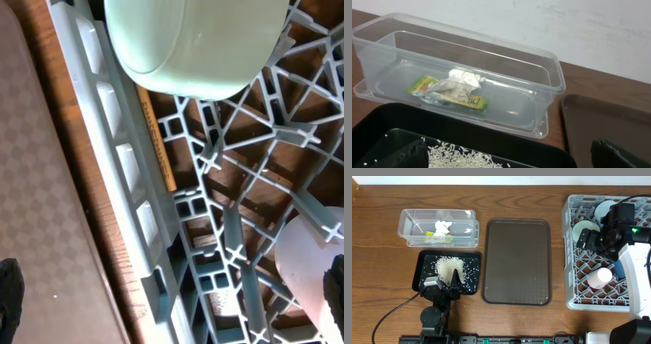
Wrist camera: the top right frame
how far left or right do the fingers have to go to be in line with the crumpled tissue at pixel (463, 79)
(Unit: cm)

6.4 cm to the left

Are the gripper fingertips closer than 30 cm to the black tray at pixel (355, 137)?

Yes

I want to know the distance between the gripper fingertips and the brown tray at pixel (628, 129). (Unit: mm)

408 mm

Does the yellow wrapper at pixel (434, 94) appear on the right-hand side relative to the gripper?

No

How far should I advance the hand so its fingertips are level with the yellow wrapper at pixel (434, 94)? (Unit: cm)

19.5 cm

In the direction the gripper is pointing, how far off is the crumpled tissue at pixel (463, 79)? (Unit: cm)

18.4 cm

